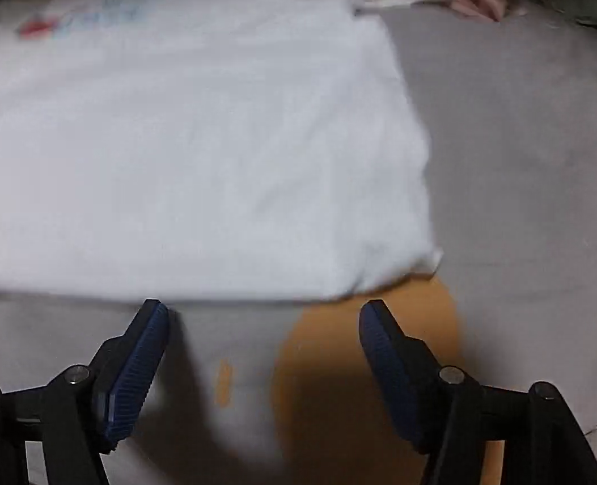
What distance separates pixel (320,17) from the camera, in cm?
Its depth is about 18.8 cm.
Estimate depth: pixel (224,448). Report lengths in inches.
Approximately 3.7 in.
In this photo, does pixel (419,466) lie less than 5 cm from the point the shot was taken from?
No
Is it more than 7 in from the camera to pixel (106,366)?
No
